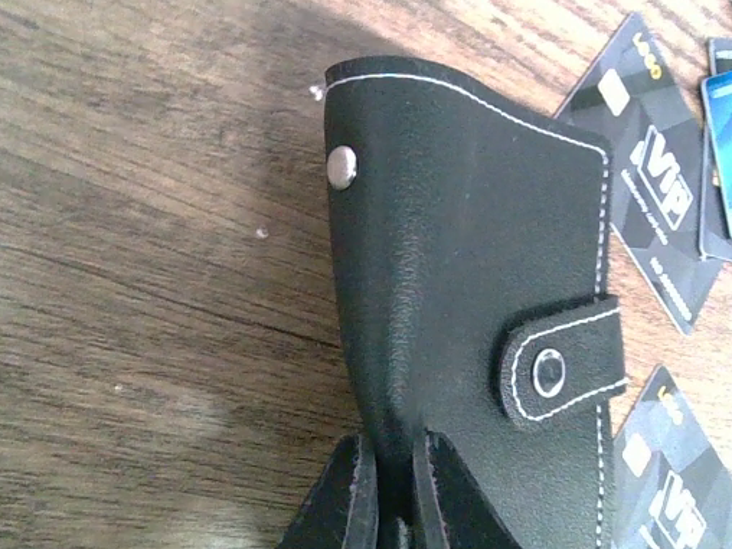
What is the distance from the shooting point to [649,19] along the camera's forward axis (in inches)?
6.33

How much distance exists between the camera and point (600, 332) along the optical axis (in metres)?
0.119

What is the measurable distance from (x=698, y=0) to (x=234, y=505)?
19.7 centimetres

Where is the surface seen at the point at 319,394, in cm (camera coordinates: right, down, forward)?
(-0.9, 2.3, 11.0)

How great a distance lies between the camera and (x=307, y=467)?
0.110 m

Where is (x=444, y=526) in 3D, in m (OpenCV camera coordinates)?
(0.009, 0.028, 0.062)

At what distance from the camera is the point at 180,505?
9.8 centimetres

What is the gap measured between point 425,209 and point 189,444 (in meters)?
0.057

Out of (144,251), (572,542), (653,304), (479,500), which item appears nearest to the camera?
(479,500)

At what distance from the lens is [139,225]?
9.4 cm

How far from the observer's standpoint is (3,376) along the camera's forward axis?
0.279 feet

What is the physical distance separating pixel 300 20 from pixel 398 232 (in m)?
0.050

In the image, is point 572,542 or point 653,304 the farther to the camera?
point 653,304

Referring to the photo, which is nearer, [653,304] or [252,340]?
[252,340]

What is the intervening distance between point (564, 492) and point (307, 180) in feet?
0.271

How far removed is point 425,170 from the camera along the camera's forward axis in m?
0.087

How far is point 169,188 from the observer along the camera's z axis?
96 millimetres

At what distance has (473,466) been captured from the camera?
4.06 inches

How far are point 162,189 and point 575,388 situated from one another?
0.088 m

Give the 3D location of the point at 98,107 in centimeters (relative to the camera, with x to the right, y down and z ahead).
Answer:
(-4.2, -2.7, 9.0)

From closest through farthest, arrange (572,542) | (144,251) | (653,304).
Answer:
1. (144,251)
2. (572,542)
3. (653,304)

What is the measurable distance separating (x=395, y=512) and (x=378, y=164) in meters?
0.051

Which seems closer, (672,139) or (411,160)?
(411,160)
